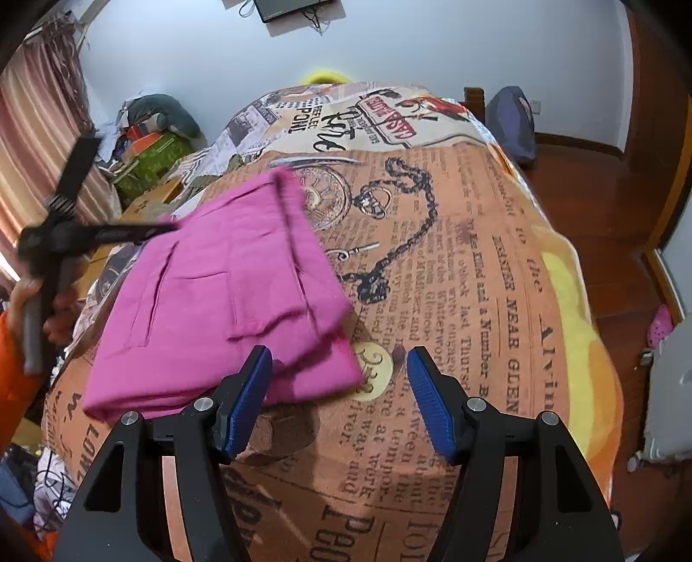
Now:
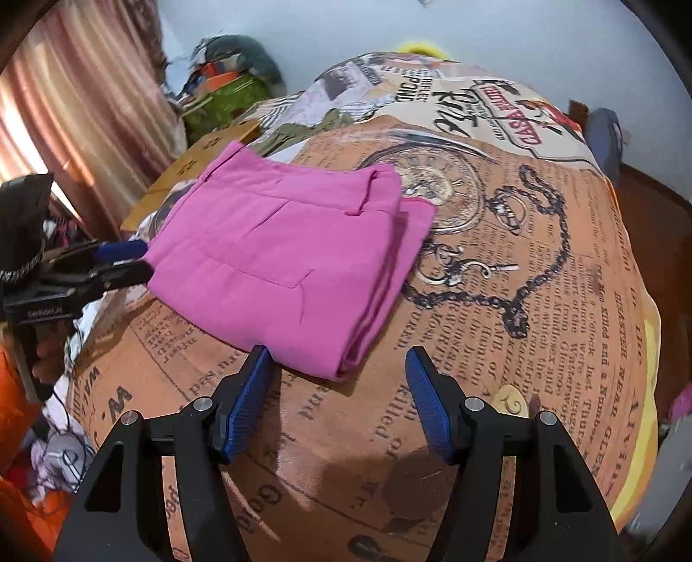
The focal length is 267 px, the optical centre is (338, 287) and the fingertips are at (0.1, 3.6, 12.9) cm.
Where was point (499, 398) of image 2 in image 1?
[353, 353]
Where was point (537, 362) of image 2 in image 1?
[399, 316]
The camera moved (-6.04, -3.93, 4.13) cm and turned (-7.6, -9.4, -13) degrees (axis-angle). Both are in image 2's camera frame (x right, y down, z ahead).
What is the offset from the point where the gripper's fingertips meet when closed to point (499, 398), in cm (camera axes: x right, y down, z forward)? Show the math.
Match in image 1: (353, 353)
Lens distortion: too large to triangulate
Depth by eye ≈ 12.2 cm
Right of the camera ≈ 9.2 cm
Down from the camera ≈ 6.4 cm
From the fingertips = (right, down, depth) − fingertips = (9.2, 6.4, 12.2) − (0.1, 3.6, 12.9) = (9.1, 2.8, -0.7) cm
Is that point where the fingertips would close? no
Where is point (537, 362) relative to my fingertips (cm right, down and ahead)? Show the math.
Match in image 1: (399, 316)
Lens distortion: too large to triangulate
Depth by eye ≈ 13.1 cm
Right of the camera ≈ 12.8 cm
Down from the camera ≈ 4.9 cm
From the fingertips = (right, down, depth) − fingertips = (12.8, 4.9, 13.1) − (0.1, 3.6, 12.9) = (12.7, 1.3, 0.2) cm
Is that point where the fingertips would close? no
